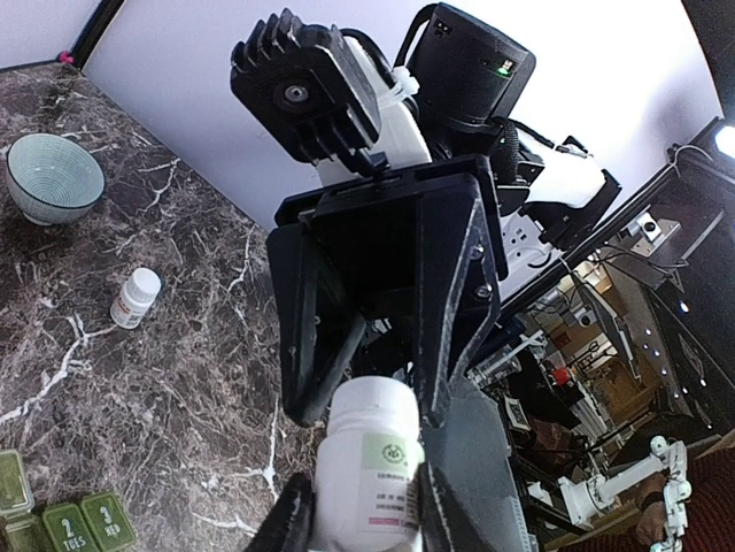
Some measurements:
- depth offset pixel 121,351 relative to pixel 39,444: 0.112 metres
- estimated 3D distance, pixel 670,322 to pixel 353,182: 5.734 metres
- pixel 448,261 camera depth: 0.128 metres
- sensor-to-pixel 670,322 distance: 4.079 metres
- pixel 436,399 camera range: 0.113 metres
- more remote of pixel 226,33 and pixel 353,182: Pixel 226,33
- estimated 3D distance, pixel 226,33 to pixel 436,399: 0.685 metres
